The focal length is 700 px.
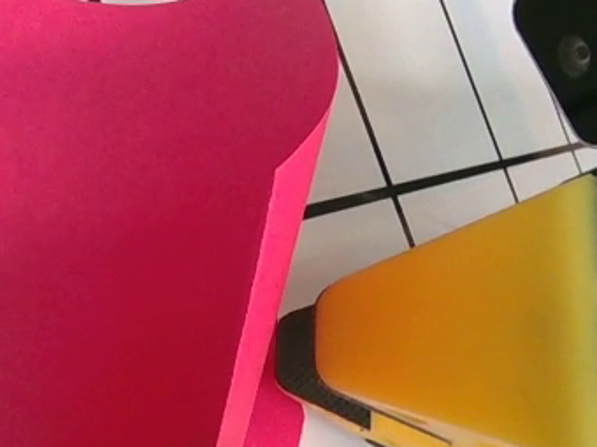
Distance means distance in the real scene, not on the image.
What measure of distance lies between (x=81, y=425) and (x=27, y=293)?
26 millimetres

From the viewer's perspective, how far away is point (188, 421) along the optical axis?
13.2 centimetres

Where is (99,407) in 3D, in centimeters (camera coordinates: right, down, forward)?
(-3.7, 3.4, 12.2)

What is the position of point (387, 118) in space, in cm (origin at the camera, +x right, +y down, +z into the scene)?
(3.0, -3.6, 25.0)

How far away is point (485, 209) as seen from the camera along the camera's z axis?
289 mm

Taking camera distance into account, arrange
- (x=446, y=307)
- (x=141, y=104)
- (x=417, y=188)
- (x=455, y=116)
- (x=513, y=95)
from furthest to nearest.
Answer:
1. (x=513, y=95)
2. (x=455, y=116)
3. (x=417, y=188)
4. (x=141, y=104)
5. (x=446, y=307)

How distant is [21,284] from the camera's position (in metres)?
0.12

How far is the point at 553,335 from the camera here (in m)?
0.08

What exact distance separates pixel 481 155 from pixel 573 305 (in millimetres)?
228

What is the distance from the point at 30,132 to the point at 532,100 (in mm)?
299

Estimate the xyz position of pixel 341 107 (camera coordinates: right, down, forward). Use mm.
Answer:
(13, -36, 230)

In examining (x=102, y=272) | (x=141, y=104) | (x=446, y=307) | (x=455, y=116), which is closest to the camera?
(x=446, y=307)

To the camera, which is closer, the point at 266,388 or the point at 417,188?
the point at 266,388

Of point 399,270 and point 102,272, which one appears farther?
point 102,272

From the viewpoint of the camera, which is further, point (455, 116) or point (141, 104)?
point (455, 116)

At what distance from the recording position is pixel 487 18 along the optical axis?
1.186 feet

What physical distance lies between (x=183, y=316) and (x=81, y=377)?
26mm

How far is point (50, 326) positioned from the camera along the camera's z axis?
12.1 centimetres

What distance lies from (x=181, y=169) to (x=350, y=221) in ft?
0.23

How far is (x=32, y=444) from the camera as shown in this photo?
111mm

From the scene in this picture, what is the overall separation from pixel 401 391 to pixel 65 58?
10.0 centimetres

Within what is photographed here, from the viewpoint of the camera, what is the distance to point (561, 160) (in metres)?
0.38

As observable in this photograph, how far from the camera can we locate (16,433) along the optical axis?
0.360 ft
